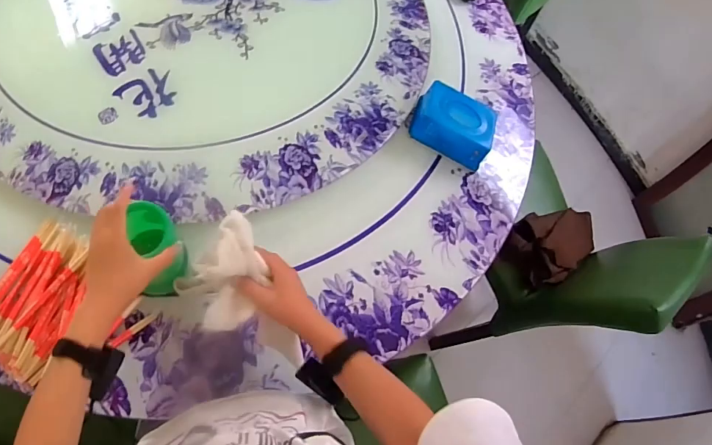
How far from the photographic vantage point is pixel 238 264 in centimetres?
53.0

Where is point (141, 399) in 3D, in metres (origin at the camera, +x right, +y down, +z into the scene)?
(-0.290, 0.265, 0.565)

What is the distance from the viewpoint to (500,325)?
1.23 metres

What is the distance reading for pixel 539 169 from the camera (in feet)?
4.24

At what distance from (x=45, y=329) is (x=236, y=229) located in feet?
1.05

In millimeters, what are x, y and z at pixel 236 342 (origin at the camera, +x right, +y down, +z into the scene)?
(-166, 176, 628)

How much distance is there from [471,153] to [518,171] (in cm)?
14.8

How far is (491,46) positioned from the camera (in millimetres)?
1007

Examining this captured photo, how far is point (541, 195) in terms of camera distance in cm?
125.7

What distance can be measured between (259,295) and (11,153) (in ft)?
1.63

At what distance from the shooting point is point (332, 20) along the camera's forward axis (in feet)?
2.85

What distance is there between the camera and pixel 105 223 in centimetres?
46.3

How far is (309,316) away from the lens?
52.6cm

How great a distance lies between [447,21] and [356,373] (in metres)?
0.83

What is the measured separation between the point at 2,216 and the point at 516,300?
1189 millimetres

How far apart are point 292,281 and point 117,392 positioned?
1.012 ft

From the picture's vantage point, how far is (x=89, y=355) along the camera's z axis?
392mm

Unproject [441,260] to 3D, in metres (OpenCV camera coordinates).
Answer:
(0.152, 0.066, 0.780)
